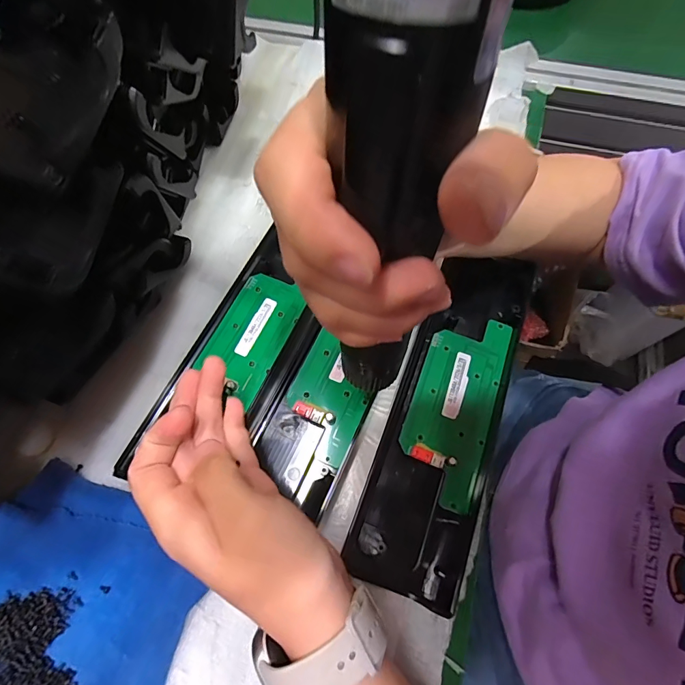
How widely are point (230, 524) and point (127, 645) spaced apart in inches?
5.40

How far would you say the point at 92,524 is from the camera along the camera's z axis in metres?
0.25

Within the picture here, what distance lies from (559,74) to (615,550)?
17.85 inches

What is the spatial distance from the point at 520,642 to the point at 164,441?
349 millimetres

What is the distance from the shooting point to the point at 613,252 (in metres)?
0.29

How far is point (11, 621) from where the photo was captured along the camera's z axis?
0.23 m

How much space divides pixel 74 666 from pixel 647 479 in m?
0.35

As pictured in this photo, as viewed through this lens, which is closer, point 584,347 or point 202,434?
point 202,434

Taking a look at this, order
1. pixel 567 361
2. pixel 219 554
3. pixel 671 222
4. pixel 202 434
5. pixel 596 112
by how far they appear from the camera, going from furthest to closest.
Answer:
pixel 567 361 → pixel 596 112 → pixel 671 222 → pixel 202 434 → pixel 219 554

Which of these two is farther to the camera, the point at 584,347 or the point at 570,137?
the point at 584,347

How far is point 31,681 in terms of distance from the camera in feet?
0.72

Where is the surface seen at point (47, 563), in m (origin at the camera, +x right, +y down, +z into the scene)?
(-0.179, 0.134, 0.241)

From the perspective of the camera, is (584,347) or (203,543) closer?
(203,543)

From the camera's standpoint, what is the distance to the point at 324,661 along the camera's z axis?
16.2cm

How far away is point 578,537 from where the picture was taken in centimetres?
27.4

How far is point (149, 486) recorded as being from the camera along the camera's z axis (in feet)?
0.60

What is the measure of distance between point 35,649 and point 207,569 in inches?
6.25

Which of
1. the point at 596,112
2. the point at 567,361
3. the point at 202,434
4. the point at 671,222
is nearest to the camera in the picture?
the point at 202,434

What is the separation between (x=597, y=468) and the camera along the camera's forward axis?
10.84 inches

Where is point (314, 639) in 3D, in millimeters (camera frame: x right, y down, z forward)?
(-11, 123, 164)

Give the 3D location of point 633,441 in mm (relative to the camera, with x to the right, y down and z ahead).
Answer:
(187, 64, 256)

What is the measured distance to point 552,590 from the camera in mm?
318

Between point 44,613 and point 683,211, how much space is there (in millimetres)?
450
